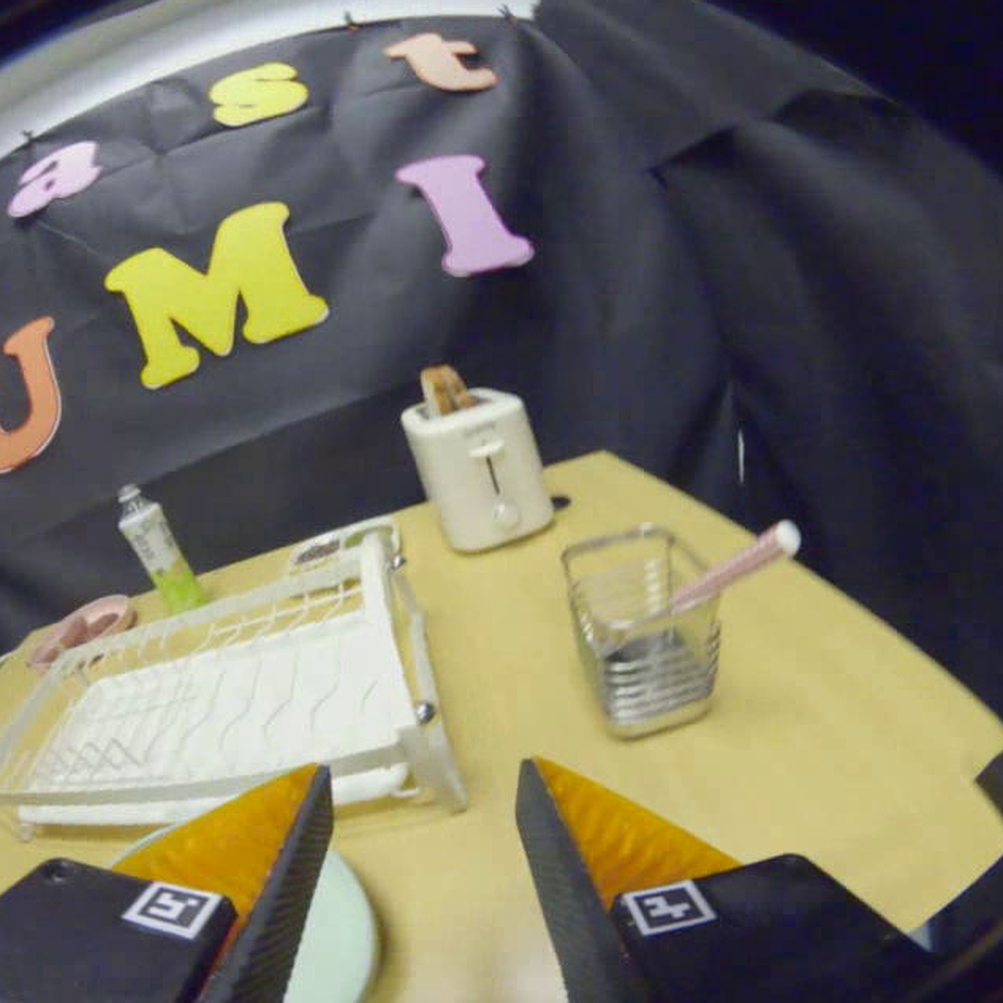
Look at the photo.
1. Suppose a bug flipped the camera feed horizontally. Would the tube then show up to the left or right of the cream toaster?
Right.
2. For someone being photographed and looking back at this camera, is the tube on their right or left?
Right.
